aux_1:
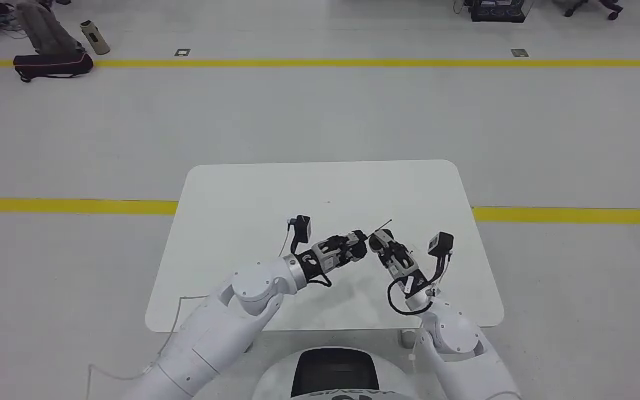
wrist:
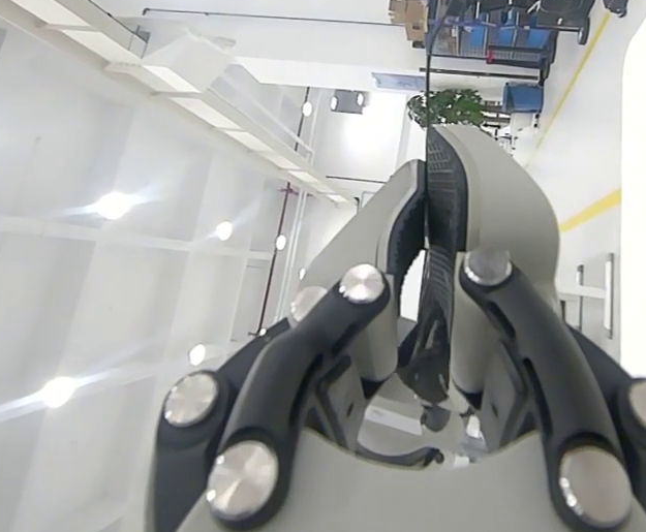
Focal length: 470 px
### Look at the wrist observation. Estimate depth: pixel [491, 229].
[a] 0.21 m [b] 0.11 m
b

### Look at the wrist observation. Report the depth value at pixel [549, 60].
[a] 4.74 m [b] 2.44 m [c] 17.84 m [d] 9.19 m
a

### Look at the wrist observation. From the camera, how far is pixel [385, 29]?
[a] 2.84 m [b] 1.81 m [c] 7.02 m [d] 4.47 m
d

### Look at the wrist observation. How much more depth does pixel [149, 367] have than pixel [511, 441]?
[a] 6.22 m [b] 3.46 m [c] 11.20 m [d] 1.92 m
a

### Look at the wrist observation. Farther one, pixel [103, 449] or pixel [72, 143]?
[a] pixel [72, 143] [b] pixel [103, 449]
b

